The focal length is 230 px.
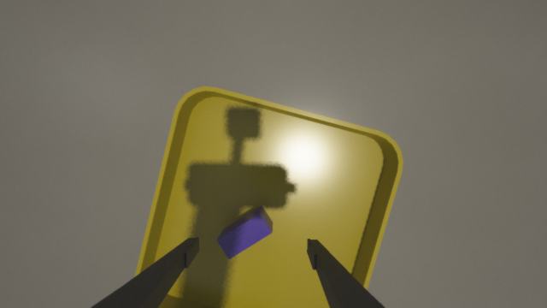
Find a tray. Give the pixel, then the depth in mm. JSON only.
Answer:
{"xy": [278, 175], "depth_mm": 312}

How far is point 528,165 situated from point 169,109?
19.13 inches

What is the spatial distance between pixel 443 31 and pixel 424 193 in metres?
0.21

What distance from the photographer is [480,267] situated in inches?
12.41

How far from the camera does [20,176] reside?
0.32 meters

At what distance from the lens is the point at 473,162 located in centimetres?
30.9

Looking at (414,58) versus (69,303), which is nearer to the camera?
(414,58)

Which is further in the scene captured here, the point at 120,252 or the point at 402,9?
the point at 120,252

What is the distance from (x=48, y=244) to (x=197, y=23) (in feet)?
1.21

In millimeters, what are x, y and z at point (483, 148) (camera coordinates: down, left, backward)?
(-7, -279, -308)

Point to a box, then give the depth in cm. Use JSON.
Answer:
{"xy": [245, 232], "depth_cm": 27.8}

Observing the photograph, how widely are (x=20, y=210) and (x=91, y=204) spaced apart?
10.2cm

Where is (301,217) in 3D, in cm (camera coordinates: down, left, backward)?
(8.6, -3.8, -31.4)

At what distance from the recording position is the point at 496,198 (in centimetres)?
31.0

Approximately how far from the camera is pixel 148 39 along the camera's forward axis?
12.17 inches

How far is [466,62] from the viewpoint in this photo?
303mm

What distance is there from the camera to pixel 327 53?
0.31m

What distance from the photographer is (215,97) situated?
30.8cm
